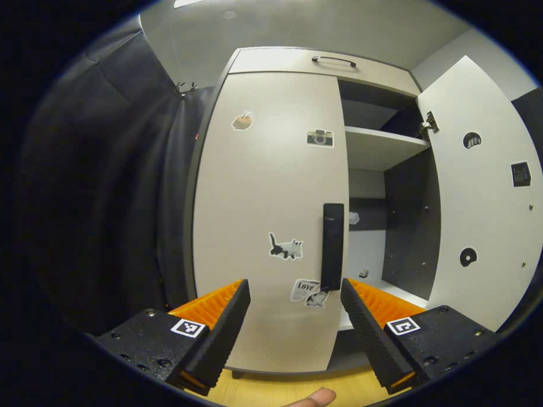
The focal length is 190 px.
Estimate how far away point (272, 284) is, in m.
0.262
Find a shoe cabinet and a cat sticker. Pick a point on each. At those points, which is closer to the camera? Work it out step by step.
Shoe cabinet: at (270, 60), depth ≈ 33.3 cm
Cat sticker: at (286, 246), depth ≈ 27.0 cm
Depths: 27.0 < 33.3
Closer: cat sticker
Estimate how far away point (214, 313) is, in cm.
8.5
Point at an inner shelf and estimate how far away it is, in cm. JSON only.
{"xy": [382, 145], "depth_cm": 39.4}
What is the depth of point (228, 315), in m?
0.085
